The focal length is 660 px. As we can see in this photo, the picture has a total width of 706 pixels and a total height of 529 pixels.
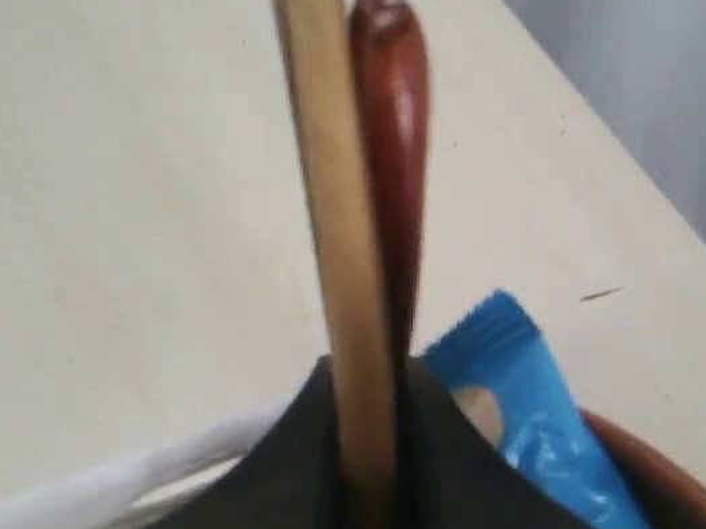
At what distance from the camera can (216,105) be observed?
29.7cm

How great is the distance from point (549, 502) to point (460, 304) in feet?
0.678

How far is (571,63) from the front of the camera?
0.795 metres

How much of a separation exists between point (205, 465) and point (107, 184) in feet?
0.391

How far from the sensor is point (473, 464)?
0.268 ft

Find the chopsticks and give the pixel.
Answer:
(328, 145)

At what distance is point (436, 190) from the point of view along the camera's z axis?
30.1 centimetres

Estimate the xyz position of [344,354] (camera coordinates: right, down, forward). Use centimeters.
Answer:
(-0.1, 1.2, 9.0)

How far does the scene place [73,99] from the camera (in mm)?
283

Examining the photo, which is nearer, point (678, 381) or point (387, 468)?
point (387, 468)

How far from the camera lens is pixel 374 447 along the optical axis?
8.8 cm

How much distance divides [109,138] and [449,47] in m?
0.177

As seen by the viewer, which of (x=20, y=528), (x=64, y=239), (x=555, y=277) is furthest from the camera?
(x=555, y=277)

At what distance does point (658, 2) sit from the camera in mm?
674

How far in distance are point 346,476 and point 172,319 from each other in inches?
7.25

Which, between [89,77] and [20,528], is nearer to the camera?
[20,528]

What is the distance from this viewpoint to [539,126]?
331 millimetres

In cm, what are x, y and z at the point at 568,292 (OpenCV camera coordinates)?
(9.5, 1.2, 29.2)
